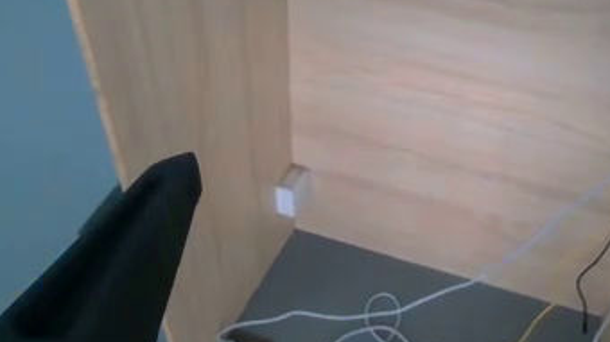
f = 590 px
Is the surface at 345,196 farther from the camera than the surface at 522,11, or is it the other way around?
The surface at 345,196

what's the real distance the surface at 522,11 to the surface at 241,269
0.73 m

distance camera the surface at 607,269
1.17 m

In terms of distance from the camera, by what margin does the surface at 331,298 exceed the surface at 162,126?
0.51 m

